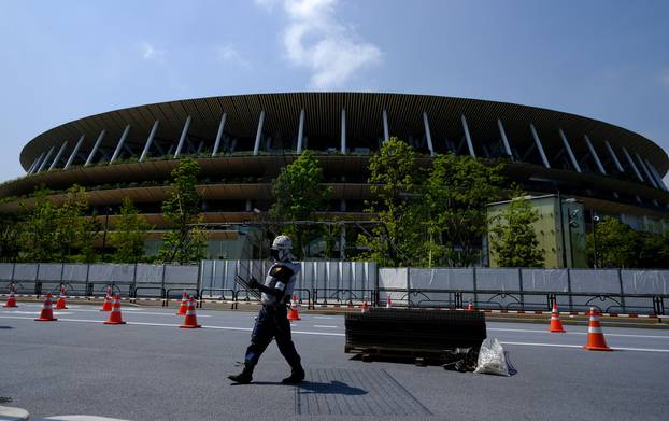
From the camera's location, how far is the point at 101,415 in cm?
404

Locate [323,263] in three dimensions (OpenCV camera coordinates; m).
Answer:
(-0.66, 3.07, 25.41)

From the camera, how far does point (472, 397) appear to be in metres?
5.02

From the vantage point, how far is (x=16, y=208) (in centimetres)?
5859

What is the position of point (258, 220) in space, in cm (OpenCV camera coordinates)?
(-560, 71, 3216)

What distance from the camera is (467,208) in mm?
31750

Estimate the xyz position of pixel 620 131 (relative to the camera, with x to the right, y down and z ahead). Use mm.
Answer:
(38872, -10688, 59312)

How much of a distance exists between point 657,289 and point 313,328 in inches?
679

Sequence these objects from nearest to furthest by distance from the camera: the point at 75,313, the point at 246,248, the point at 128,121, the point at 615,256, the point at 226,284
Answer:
the point at 75,313 → the point at 226,284 → the point at 246,248 → the point at 615,256 → the point at 128,121

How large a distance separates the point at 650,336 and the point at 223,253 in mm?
43766

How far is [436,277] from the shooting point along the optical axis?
22797 mm

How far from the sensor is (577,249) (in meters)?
23.8

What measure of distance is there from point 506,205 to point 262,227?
16.6 metres

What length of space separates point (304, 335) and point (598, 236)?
46.7 metres

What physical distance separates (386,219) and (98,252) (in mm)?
43993

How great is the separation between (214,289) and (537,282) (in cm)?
1784

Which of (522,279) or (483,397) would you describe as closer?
(483,397)

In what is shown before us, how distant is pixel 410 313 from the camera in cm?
768

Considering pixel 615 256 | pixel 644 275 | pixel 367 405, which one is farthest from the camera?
pixel 615 256

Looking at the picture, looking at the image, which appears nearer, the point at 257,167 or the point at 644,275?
the point at 644,275

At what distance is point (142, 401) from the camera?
4.57 m

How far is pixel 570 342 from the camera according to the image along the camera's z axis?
10250mm

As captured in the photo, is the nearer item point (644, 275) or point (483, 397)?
point (483, 397)
